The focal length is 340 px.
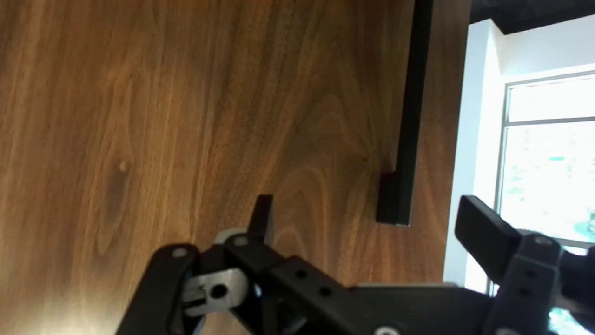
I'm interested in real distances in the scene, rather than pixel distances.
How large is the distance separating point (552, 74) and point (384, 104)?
3.069 m

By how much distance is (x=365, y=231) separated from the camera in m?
0.230

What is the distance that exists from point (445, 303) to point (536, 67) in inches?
125.60

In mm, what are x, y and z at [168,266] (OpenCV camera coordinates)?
(-39, 29, 100)

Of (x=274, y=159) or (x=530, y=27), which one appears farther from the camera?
(x=530, y=27)

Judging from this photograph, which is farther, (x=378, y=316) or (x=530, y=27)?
(x=530, y=27)

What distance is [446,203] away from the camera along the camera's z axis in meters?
0.240

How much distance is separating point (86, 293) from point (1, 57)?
5.53 inches

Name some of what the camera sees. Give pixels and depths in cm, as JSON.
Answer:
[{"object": "handle", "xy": [409, 139], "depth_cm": 20.6}]

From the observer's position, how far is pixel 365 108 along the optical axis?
24.0cm

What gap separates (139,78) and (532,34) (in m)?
3.277

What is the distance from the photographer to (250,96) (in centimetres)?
22.5

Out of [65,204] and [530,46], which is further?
[530,46]

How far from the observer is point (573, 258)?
0.373 ft

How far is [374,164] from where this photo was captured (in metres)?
0.237

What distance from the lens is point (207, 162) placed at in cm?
21.7

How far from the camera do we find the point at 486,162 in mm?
2588

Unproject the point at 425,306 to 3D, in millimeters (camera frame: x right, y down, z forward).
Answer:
(32, 36, 88)
